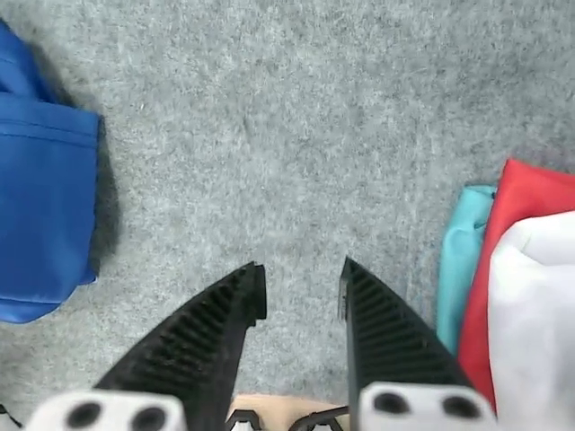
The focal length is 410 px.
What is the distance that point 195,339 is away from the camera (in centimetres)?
9.8

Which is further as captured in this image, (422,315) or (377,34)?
(422,315)

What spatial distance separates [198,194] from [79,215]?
2.65 inches

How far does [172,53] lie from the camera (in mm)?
212

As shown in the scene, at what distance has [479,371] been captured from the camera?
0.733 ft

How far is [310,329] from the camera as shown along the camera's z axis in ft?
0.866

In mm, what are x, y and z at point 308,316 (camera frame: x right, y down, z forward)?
(17, 69, 261)

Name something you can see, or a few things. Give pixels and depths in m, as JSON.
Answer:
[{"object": "teal cloth", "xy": [458, 260], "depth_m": 0.227}, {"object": "red cloth", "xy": [526, 206], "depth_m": 0.209}]

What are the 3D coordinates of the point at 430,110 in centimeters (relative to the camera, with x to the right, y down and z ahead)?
(7.6, -5.1, 21.1)

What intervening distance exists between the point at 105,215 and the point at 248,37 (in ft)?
0.438

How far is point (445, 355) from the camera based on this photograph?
90 mm

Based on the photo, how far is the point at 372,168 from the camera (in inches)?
8.82

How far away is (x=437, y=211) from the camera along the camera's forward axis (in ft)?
0.754

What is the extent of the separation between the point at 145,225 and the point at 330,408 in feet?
0.578

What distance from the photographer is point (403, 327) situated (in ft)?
0.327
